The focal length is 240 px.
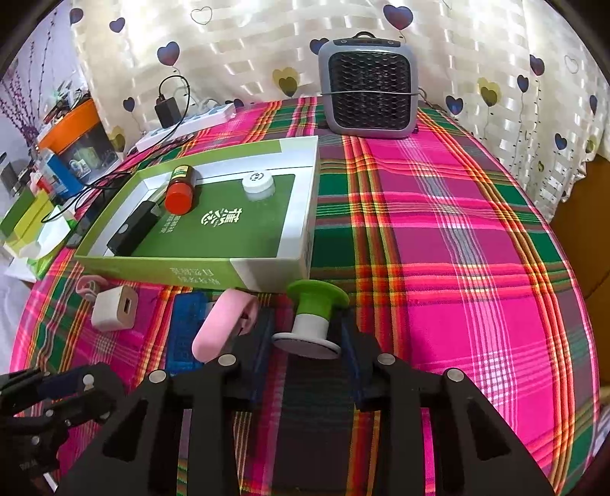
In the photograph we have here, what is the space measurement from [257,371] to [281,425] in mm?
47

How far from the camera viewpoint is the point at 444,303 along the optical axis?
0.399ft

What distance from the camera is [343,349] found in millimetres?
94

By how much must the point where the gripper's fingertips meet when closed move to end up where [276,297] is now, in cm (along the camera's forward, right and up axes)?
(1.2, -1.7, 1.1)

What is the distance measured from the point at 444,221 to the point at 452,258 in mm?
38

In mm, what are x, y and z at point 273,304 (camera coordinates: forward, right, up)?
(139, -18, -29)

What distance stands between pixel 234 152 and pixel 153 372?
0.706 feet

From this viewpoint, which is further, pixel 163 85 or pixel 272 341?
pixel 163 85

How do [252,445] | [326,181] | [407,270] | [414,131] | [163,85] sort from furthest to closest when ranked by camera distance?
[163,85] > [414,131] > [326,181] > [407,270] > [252,445]

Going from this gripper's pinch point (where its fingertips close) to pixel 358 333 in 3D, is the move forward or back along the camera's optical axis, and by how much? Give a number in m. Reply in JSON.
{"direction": "back", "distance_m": 0.034}

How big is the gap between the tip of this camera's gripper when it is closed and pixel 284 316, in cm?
1.3

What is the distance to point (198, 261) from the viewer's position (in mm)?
123

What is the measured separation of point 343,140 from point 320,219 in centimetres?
14.3

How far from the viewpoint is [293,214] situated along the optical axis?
184 mm

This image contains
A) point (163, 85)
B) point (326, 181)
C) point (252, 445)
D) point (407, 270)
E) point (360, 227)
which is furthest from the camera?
point (163, 85)

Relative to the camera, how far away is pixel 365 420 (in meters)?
0.091

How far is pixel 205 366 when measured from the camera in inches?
2.86

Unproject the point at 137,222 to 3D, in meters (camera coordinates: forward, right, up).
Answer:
(0.184, -0.161, 0.033)

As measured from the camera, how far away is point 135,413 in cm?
4.6

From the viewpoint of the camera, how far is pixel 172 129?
15.66 inches

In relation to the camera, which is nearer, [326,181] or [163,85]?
[326,181]

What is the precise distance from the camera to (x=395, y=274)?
0.139 metres

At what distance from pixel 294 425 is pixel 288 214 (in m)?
0.148

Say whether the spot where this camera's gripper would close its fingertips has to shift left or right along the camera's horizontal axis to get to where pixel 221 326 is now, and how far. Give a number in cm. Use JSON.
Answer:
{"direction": "left", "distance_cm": 4.3}

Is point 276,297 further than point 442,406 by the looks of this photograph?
Yes

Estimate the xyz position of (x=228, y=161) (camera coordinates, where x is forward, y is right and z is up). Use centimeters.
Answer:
(22.7, -7.9, 10.0)

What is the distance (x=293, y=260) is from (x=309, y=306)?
0.076 feet
